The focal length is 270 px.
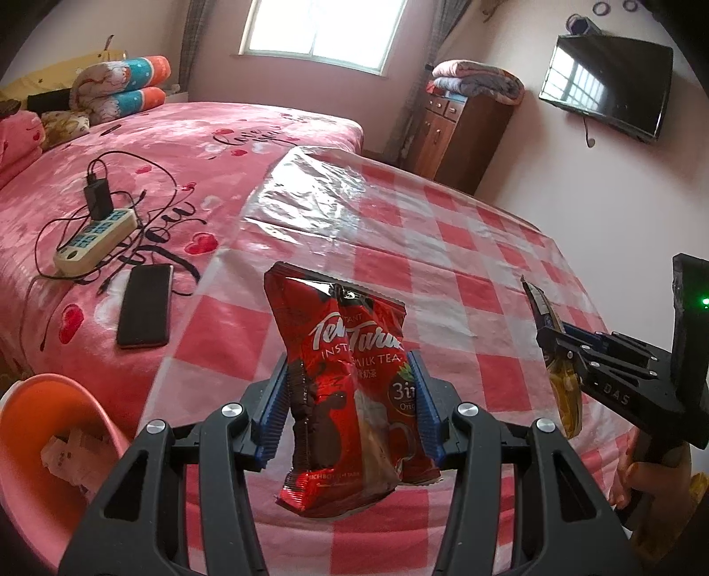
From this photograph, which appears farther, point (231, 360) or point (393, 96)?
point (393, 96)

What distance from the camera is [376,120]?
220.5 cm

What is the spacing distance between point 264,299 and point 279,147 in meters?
0.683

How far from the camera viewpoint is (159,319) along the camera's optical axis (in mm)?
247

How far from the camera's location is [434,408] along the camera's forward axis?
0.082 metres

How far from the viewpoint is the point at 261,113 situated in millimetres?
1140

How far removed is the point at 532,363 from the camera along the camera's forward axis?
0.222 metres

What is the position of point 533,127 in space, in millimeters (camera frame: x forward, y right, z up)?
(983, 944, 836)

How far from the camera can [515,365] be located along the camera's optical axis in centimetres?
21.4

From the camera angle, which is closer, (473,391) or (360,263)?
(473,391)

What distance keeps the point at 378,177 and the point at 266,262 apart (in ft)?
0.912

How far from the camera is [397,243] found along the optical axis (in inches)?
11.66

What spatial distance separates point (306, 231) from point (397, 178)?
242mm

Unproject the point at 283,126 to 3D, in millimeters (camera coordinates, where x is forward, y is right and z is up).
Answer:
(940, -272, 660)

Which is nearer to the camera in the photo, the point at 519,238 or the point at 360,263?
the point at 360,263

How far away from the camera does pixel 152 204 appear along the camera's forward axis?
1.324 ft

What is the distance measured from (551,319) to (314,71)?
2685 mm

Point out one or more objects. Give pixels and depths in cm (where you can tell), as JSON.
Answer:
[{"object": "power strip", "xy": [95, 242]}, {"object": "phone", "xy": [146, 306], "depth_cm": 25.2}, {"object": "bed", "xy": [186, 146], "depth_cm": 62.4}, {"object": "red milk-tea packet", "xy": [350, 386], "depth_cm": 9.1}, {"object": "checked tablecloth", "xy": [465, 248], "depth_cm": 33.5}]
